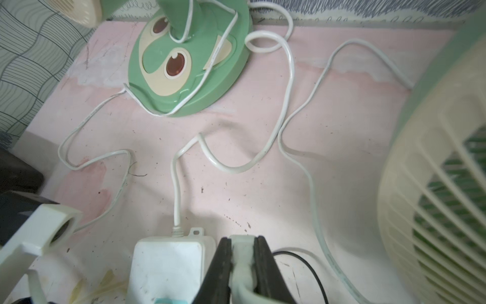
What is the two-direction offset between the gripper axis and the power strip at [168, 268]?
left 66 millimeters, down 70 millimeters

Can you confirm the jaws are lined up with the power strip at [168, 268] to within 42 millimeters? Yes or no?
no

